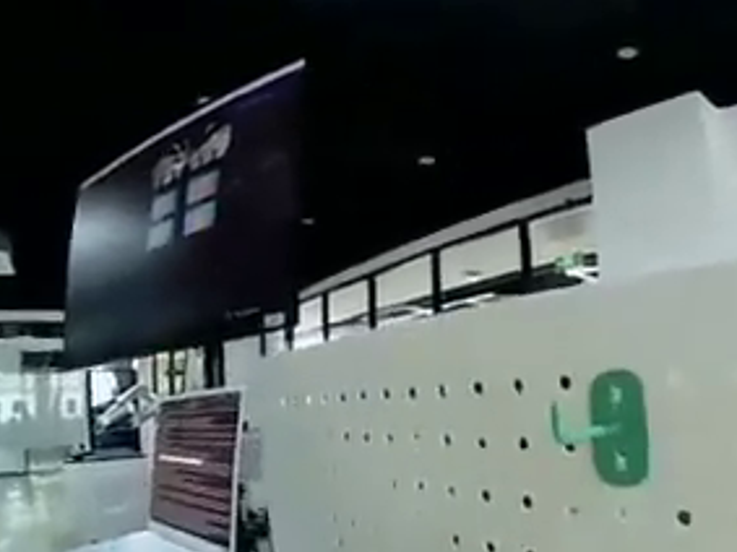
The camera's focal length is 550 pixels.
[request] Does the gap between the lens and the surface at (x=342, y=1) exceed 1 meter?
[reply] Yes.
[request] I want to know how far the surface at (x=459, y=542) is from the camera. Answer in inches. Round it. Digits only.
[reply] 10
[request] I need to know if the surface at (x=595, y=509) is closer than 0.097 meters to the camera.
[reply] No.
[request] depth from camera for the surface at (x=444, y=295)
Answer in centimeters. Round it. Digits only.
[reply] 477
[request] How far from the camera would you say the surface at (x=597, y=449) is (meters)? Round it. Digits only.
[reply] 0.19
